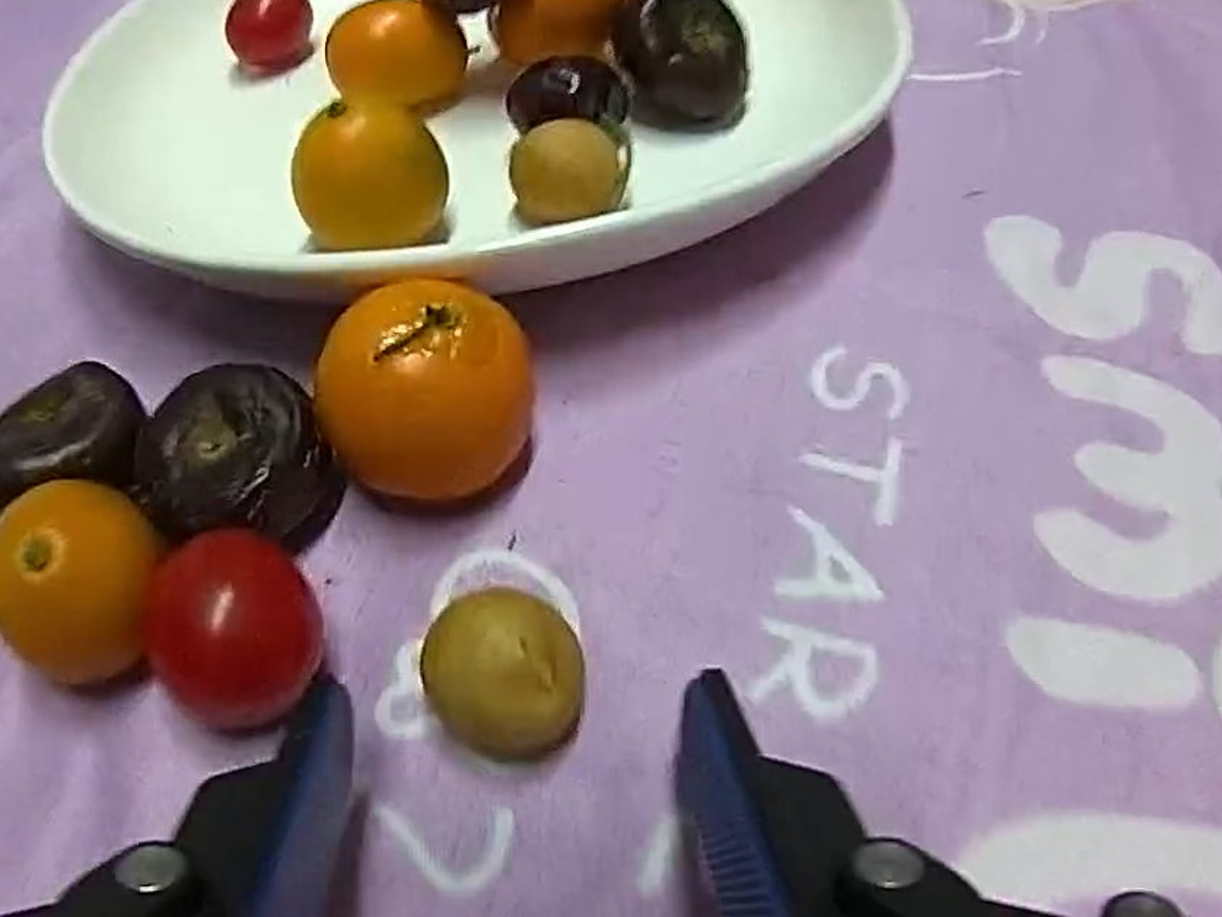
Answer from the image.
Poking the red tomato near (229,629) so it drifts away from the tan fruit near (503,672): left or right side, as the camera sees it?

right

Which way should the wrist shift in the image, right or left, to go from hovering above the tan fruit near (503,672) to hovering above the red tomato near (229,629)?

left

